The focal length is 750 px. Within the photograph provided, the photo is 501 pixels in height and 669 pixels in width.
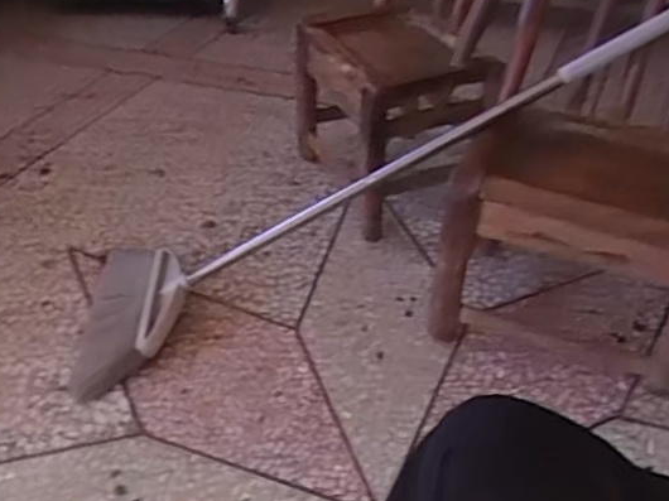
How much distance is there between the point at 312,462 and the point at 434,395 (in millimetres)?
206

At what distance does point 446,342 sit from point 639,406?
0.961 ft

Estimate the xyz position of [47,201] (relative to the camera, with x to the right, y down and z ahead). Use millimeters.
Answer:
(-585, -100, 1555)

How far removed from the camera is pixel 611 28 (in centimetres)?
147.4

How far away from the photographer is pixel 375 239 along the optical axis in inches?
54.86

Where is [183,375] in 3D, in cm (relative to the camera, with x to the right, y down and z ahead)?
(-23.1, 19.1, 116.3)

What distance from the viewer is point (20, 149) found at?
174.2cm

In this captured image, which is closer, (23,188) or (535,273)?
(535,273)

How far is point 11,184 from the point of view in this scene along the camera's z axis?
63.72 inches

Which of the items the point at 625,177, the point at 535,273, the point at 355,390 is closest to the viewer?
the point at 625,177

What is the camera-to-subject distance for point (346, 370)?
1149mm

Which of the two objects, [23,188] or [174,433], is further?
[23,188]

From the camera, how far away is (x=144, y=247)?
1.416m

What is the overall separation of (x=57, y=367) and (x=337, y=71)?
67.1 cm

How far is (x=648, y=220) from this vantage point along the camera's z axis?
955 mm

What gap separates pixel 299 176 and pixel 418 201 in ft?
0.876

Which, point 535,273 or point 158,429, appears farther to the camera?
point 535,273

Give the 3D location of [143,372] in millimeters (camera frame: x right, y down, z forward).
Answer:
(-293, 187, 1165)

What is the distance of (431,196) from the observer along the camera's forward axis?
1423mm

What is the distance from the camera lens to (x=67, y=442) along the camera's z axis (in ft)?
3.533

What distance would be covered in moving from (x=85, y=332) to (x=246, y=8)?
1063 millimetres

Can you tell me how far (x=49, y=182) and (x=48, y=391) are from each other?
0.609m

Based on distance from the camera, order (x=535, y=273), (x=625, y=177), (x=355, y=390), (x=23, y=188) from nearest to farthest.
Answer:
(x=625, y=177) → (x=355, y=390) → (x=535, y=273) → (x=23, y=188)
